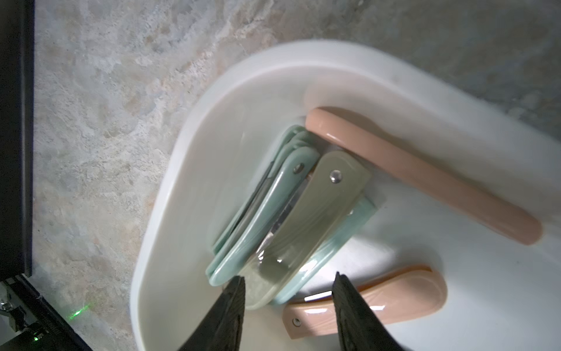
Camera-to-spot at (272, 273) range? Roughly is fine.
5in
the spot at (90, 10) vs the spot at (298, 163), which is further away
the spot at (90, 10)
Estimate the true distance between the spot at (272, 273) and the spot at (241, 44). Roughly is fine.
5in
